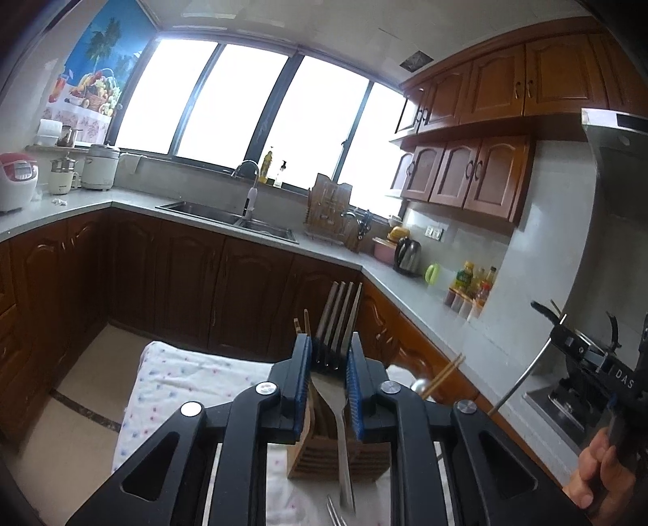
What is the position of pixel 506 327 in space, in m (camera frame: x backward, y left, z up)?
(-0.824, -0.720, -0.195)

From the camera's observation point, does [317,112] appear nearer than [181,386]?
No

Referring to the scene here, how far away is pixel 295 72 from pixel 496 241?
1714 mm

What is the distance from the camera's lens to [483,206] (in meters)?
1.001

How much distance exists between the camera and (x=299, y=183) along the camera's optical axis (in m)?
1.613

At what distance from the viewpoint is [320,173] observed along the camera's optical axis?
1503 millimetres

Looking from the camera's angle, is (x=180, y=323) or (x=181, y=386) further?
(x=180, y=323)

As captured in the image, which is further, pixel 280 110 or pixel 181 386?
pixel 280 110

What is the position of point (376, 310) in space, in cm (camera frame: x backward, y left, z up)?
(-111.7, -22.5, -13.9)

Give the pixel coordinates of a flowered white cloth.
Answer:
(194, 376)

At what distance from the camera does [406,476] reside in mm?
43

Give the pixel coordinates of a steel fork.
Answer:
(338, 308)

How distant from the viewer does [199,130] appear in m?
1.480

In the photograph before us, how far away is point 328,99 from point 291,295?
1.371 m

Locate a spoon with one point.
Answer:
(419, 387)

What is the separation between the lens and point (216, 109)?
144.8 cm

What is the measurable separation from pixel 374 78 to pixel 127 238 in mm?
1905

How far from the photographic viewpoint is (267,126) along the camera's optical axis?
1.504m

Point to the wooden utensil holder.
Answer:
(308, 453)

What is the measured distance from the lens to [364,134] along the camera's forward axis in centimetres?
156.4

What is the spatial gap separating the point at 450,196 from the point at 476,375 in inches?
39.65
